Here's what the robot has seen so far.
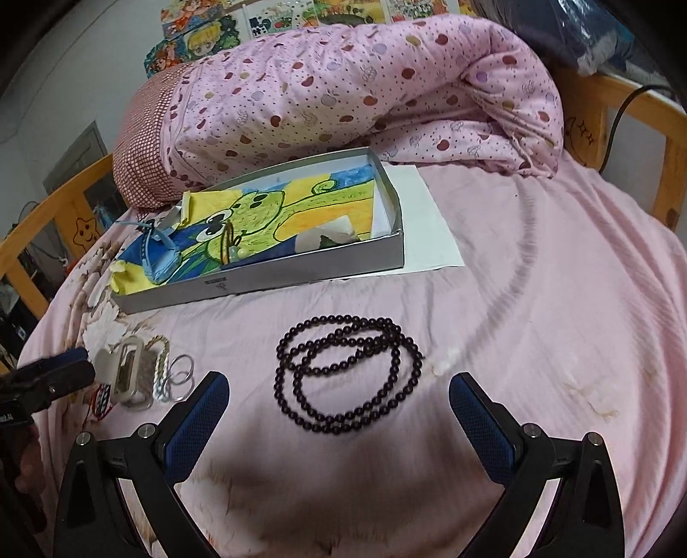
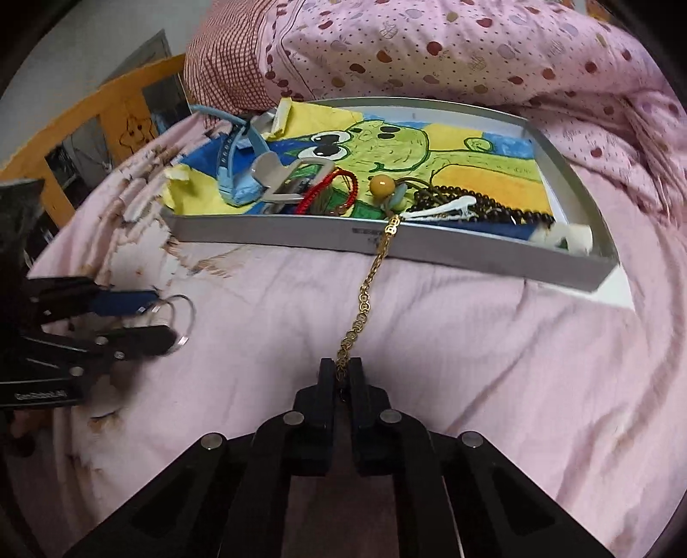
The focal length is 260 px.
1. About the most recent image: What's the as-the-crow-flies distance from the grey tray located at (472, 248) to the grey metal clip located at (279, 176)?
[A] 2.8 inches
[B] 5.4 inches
B
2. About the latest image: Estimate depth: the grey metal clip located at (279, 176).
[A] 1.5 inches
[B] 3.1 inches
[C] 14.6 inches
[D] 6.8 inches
D
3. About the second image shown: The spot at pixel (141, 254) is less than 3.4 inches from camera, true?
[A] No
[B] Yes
A
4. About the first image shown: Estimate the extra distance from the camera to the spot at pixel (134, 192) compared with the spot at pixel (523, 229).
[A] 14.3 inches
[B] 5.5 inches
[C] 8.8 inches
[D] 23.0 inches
C
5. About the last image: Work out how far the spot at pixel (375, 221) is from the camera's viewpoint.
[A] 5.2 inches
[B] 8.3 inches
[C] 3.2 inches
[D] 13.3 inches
A
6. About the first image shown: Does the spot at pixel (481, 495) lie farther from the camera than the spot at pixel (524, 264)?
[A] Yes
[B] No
B
